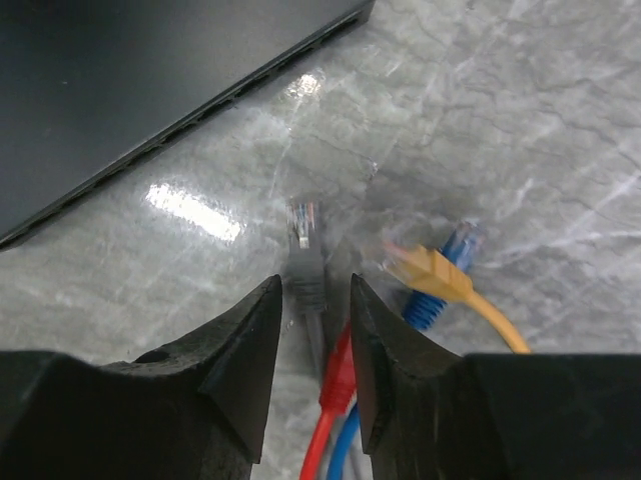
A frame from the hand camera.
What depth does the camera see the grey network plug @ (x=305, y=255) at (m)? Roughly 0.148 metres.
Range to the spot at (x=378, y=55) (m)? Roughly 0.136 metres.
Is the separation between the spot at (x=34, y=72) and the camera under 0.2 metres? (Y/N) Y.
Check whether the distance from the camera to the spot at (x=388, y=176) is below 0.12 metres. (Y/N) N.
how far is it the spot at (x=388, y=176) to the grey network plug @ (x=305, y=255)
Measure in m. Roughly 0.042 metres.
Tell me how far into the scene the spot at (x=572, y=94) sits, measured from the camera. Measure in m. Roughly 0.139 metres.
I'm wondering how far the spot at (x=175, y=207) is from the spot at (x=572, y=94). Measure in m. Roughly 0.151 metres.
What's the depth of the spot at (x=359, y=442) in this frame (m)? Roughly 0.176 metres.
